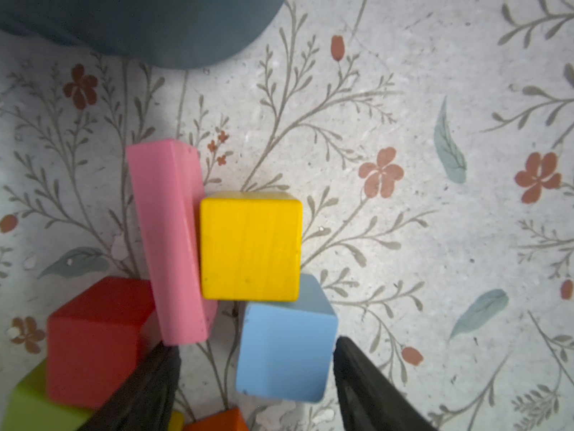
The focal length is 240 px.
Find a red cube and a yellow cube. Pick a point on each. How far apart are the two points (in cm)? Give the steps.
Red cube: at (98, 339), depth: about 8.0 cm
Yellow cube: at (250, 246), depth: about 8.2 cm
Difference in the image plane: about 5.8 cm
Depth difference = 8.2 - 8.0 = 0.2 cm
Straight-line distance = sqrt(difference in the image plane^2 + depth difference^2) = sqrt(5.8^2 + 0.2^2) = 5.8 cm
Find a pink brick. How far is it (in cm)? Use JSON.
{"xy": [169, 242], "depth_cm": 7.8}
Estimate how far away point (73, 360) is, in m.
0.081
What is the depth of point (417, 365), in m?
0.114
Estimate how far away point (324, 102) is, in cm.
10.1
